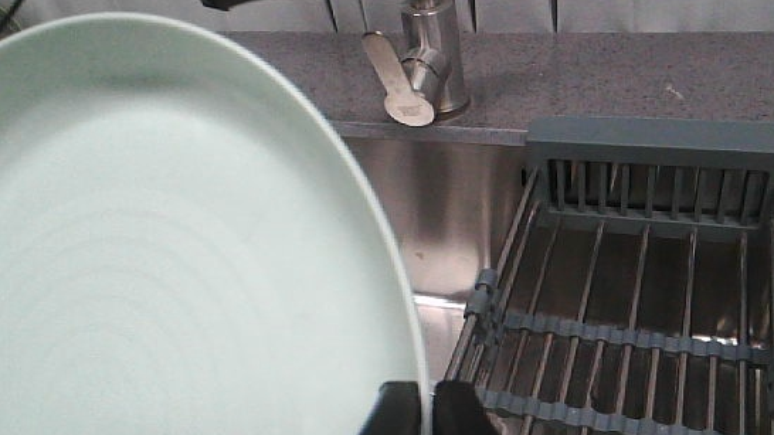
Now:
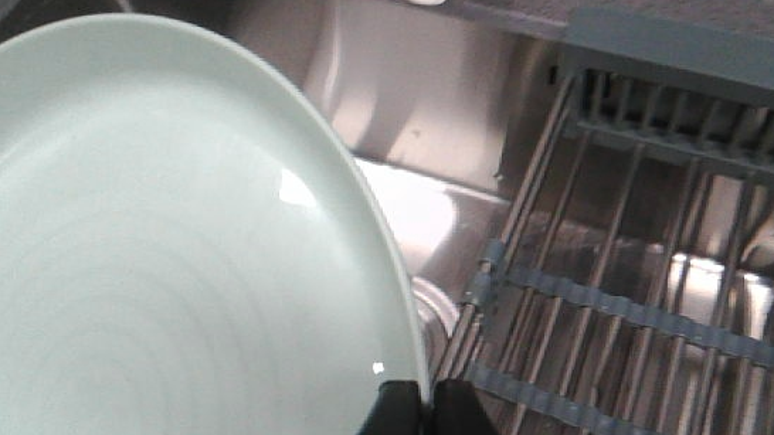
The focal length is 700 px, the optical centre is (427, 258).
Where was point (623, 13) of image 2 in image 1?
[569, 117]
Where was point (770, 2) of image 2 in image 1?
[680, 98]
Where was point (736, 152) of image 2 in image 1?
[678, 215]
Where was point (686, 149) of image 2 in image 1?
[638, 218]
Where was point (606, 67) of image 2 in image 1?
[562, 155]
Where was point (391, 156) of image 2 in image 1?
hidden
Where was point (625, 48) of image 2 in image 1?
[574, 138]
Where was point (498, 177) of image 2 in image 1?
hidden
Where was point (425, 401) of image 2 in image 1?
on the gripper
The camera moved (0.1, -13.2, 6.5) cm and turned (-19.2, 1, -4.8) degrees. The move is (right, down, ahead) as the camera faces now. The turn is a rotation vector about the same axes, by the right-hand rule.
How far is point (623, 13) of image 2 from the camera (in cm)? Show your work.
In image 1: (569, 117)
Lens distortion: small
With the camera's turn undone = (569, 117) rotated by (19.2, -1, 4.8) degrees = (598, -140)
Shift in y = -140 - 13 = -153 px
Pixels from centre = -140 - 258 = -398 px
Depth = (focal length * move down - pixels from centre * move ahead) / shift = (700 * (-13.2) - (-398) * 6.5) / (-153) = (-9240 - (-2587)) / (-153) = -6653 / (-153) = 43.5 cm
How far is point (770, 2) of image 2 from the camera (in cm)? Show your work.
In image 1: (680, 98)
Lens distortion: small
With the camera's turn undone = (680, 98) rotated by (19.2, -1, 4.8) degrees = (726, -152)
Shift in y = -152 - 2 = -154 px
Pixels from centre = -152 - 258 = -410 px
Depth = (focal length * move down - pixels from centre * move ahead) / shift = (700 * (-13.2) - (-410) * 6.5) / (-154) = (-9240 - (-2665)) / (-154) = -6575 / (-154) = 42.7 cm
